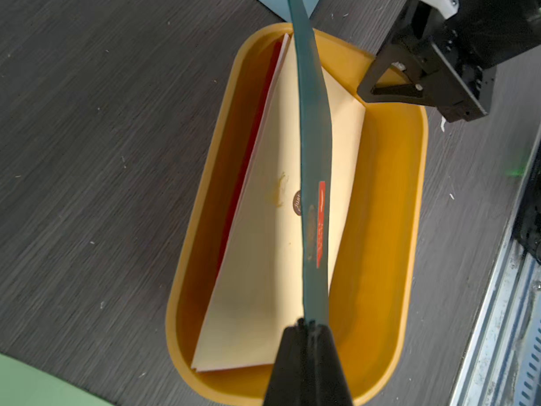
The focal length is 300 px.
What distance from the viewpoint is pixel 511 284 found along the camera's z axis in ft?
1.177

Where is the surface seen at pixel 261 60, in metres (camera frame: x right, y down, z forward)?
(-0.006, -0.089, 0.193)

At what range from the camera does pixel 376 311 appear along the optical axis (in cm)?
22.8

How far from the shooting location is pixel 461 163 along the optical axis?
0.346 meters

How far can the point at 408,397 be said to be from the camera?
1.010ft

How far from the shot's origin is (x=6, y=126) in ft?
0.720

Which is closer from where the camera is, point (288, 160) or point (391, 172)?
point (288, 160)

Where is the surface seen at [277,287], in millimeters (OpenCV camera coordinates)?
(6, 50, 196)

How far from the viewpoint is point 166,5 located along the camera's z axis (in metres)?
0.253

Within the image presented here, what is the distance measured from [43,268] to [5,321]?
0.035 metres

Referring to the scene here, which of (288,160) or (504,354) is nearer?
(288,160)

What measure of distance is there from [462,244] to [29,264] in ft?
1.344

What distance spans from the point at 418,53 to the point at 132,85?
0.697 feet

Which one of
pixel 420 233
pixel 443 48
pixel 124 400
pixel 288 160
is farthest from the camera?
pixel 420 233

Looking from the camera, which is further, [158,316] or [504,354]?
[504,354]

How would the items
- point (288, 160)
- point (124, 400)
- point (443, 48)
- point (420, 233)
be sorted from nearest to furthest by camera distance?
point (443, 48), point (288, 160), point (124, 400), point (420, 233)

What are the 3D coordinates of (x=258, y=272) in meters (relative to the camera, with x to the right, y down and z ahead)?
(-0.006, 0.039, 0.188)

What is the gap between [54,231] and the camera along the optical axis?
0.226 meters

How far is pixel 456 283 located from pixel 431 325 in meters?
0.056

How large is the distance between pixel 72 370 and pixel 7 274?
74 millimetres

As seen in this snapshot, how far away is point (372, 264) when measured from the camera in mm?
244

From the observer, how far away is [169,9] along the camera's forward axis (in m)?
0.253

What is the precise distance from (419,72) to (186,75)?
186 millimetres
